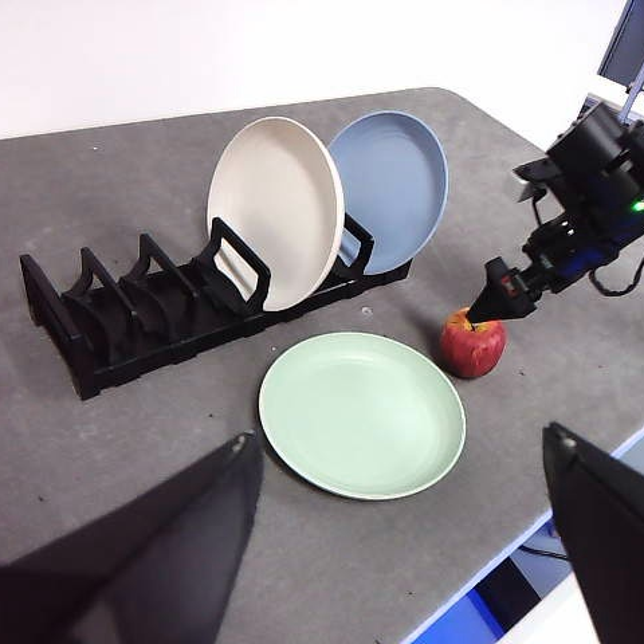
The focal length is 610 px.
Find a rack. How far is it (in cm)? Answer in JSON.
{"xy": [133, 325], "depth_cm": 58.3}
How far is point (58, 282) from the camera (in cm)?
63.9
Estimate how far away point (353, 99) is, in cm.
111.6
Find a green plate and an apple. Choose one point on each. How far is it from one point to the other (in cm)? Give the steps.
Green plate: at (360, 412), depth ≈ 60.0 cm
Apple: at (470, 348), depth ≈ 63.8 cm
Gap across the image ≈ 12.9 cm
Depth gap = 63.8 − 60.0 = 3.8 cm
Total distance = √(gap across the image² + depth gap²) = √(12.9² + 3.8²) = 13.4 cm
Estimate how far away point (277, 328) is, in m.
0.666
